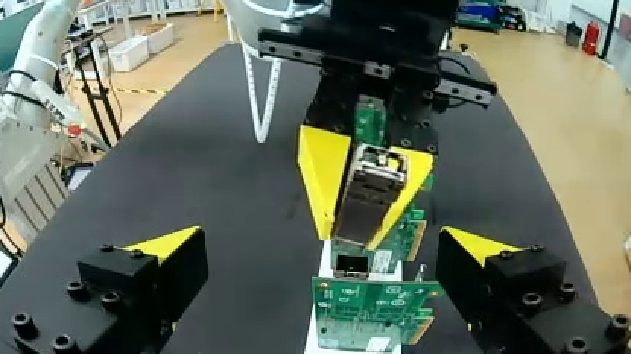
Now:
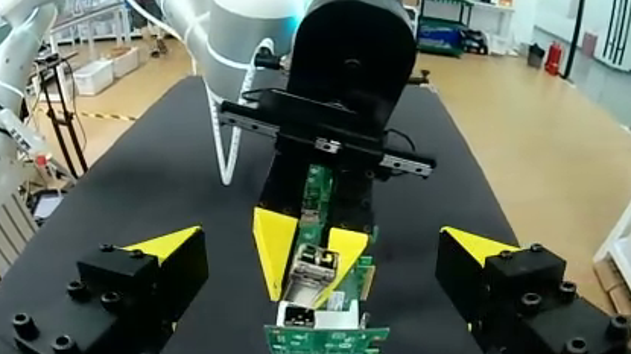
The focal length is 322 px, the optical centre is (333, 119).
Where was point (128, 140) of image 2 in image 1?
[162, 110]
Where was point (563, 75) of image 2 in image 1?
[600, 55]
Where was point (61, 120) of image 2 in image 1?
[96, 95]
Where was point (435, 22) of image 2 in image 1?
out of view
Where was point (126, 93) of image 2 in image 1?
[162, 68]
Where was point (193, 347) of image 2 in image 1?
[227, 311]
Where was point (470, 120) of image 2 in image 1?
[509, 96]
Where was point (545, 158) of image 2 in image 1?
[582, 138]
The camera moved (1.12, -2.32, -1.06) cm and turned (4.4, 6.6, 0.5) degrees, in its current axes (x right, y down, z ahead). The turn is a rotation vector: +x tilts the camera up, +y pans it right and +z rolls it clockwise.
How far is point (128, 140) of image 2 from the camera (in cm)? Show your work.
Same point in image 1: (162, 110)
Lens distortion: too large to triangulate
Depth: about 53.2 cm
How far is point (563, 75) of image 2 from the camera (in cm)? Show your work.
Same point in image 1: (600, 55)
Lens distortion: too large to triangulate
Depth: about 361.5 cm
